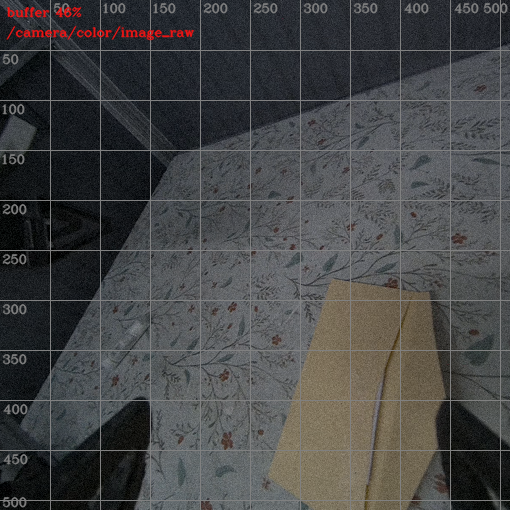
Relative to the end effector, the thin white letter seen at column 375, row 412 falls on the right.
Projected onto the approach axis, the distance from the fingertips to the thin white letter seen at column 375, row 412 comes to 0.122 m.
